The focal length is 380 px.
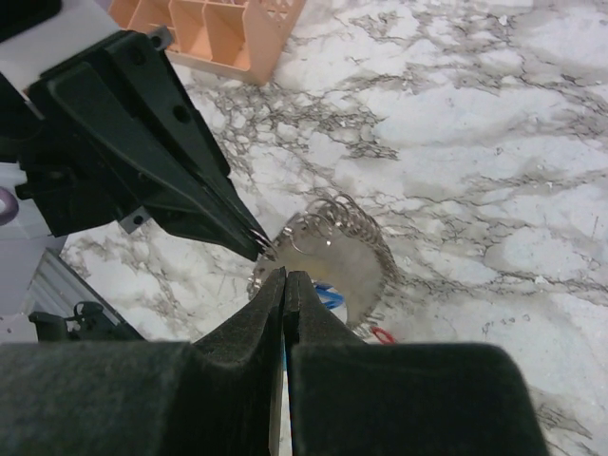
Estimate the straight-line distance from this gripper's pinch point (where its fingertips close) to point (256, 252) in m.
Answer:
0.045

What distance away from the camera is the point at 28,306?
733mm

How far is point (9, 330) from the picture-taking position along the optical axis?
1.435ft

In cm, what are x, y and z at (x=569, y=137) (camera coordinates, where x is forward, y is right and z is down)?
(35.2, 25.1, -8.8)

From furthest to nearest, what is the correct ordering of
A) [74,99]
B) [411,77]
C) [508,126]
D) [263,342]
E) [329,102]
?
[329,102], [411,77], [508,126], [74,99], [263,342]

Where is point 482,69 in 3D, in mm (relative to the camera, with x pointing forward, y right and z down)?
(404, 192, -174)

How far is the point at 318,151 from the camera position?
483mm

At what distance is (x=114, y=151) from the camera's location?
0.178 meters

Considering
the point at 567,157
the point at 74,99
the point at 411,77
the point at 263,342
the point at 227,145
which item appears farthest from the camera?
the point at 227,145

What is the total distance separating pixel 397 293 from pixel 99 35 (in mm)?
338

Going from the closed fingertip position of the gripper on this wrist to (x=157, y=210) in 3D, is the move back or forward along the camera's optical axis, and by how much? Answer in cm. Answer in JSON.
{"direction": "forward", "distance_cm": 7.3}

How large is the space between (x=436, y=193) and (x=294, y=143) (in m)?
0.200

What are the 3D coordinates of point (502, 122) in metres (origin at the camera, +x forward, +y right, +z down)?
(0.384, 0.203, -0.111)

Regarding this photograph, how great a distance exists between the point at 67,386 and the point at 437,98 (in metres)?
0.455

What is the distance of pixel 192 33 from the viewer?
596 mm

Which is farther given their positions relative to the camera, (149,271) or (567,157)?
(149,271)

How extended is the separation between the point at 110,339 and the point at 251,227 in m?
0.504

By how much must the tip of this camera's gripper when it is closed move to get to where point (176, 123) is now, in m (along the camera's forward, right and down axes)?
(0.041, -0.059, -0.073)

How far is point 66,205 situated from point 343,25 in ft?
1.357

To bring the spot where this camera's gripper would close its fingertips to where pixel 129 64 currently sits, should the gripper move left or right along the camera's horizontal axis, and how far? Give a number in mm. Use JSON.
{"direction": "left", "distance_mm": 77}

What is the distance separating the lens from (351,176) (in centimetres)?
45.3

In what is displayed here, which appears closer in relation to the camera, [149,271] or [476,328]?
[476,328]

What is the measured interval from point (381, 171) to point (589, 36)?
23.6 centimetres

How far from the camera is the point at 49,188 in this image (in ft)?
0.883

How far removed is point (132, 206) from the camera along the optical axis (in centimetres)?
23.0

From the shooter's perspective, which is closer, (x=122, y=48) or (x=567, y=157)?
(x=122, y=48)

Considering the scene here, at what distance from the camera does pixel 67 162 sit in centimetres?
26.1
